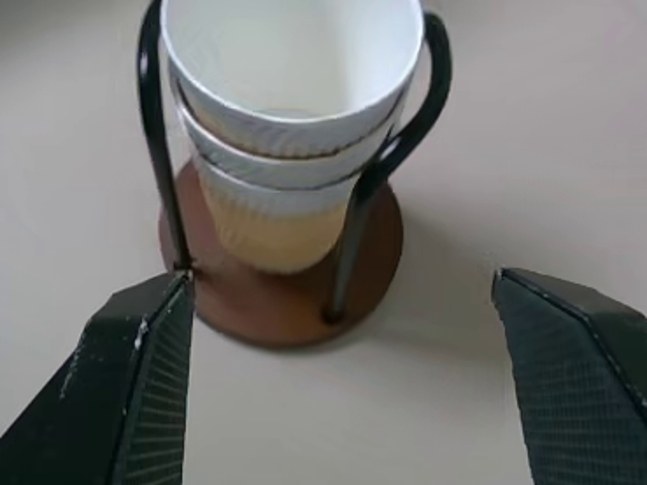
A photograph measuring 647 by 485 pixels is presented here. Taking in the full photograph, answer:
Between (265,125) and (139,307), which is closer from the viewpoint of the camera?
(139,307)

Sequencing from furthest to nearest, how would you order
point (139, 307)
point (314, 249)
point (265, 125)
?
point (314, 249) > point (265, 125) > point (139, 307)

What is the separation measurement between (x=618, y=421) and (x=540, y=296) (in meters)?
0.02

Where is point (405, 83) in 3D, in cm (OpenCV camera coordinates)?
(2.2, -4.3, 18.7)

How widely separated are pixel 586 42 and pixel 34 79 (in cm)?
28.7

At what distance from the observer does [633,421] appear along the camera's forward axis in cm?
6.9

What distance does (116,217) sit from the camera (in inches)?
12.01

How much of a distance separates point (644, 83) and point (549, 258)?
0.402 ft

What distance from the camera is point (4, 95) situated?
327 millimetres

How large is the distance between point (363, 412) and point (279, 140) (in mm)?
137

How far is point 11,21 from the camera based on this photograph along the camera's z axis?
0.34 m

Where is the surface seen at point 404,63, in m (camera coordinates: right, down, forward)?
(0.023, -0.051, 0.198)

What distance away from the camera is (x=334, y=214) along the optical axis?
0.24 meters

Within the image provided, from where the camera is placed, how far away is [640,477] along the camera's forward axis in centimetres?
6.8

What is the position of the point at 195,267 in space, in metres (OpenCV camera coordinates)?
(-0.055, 0.010, 0.295)

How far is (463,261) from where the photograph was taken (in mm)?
309

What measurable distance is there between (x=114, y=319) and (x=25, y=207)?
0.26m

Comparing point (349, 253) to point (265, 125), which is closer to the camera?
point (265, 125)

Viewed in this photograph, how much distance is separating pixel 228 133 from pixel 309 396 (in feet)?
0.43

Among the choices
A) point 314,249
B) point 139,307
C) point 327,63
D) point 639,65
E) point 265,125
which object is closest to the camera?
point 139,307

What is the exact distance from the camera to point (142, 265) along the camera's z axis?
297 mm

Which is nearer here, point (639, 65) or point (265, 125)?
point (265, 125)

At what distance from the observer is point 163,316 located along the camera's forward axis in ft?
0.26
